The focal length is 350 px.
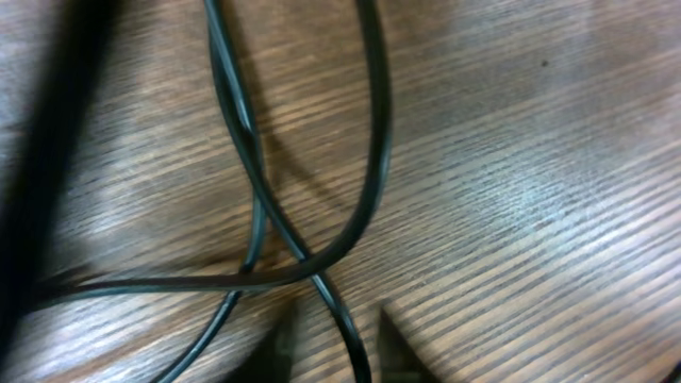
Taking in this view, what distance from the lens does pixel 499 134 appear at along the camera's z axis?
10.8cm

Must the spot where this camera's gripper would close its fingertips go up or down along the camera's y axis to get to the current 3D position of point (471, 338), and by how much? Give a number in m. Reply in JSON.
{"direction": "down", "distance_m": 0.019}

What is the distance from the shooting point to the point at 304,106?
0.289 feet

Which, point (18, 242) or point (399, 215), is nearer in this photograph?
point (18, 242)

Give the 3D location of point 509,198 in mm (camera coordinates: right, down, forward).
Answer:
(56, 2, 114)

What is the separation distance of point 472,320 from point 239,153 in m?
0.10

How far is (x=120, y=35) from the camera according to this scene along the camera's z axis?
0.07 metres

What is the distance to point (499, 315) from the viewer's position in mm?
126

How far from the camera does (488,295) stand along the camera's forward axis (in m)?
0.12

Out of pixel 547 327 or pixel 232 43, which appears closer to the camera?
pixel 232 43

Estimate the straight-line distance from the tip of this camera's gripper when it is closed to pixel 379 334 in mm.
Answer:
24

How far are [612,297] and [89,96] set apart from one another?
0.19 m

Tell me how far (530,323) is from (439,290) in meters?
0.05

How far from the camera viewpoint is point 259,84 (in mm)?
84

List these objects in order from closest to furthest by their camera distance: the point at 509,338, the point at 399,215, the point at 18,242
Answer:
the point at 18,242 < the point at 399,215 < the point at 509,338

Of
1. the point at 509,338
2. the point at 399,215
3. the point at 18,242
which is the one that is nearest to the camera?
the point at 18,242

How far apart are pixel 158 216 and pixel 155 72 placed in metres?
0.03

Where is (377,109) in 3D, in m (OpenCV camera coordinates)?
(0.010, -0.023, 0.094)

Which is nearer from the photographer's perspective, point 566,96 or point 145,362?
point 145,362

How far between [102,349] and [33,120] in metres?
0.06

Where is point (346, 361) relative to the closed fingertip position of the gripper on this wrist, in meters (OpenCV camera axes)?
(0.003, 0.020, 0.015)

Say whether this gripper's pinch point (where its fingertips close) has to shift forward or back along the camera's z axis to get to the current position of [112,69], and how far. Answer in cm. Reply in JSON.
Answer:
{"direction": "back", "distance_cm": 2.1}

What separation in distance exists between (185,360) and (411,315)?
0.07 meters

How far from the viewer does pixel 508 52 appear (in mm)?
102

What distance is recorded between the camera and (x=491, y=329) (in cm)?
12.6

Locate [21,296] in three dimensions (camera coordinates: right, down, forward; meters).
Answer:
(-0.073, 0.024, 0.079)

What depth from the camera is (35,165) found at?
7.4 centimetres
